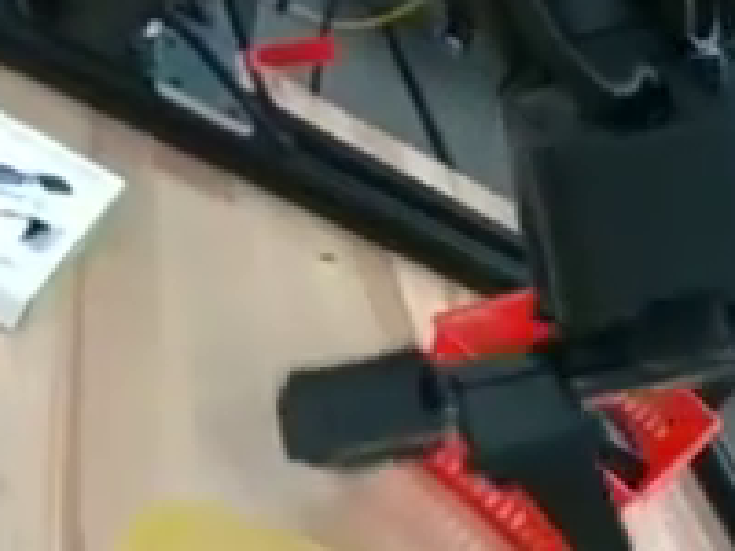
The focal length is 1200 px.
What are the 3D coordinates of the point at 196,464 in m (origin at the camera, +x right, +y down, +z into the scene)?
(-0.055, 0.065, 0.426)

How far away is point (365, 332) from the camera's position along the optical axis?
578 millimetres

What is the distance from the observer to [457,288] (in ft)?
2.226

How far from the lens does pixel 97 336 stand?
1.504 feet

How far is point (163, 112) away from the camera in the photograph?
2.022 ft

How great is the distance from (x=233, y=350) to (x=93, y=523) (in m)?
0.132

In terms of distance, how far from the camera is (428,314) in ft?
2.064

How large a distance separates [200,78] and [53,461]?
0.298m

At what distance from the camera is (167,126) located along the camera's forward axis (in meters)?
0.619

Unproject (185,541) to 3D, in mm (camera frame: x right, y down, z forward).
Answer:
(-41, 63, 291)

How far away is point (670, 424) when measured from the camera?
57.2cm

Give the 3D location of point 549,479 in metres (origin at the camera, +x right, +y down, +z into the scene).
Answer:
(0.041, 0.046, 0.268)

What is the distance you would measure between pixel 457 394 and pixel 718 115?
0.085m

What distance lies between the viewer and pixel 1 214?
1.515 feet

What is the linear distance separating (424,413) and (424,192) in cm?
44.7

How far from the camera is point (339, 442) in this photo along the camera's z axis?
0.281 metres
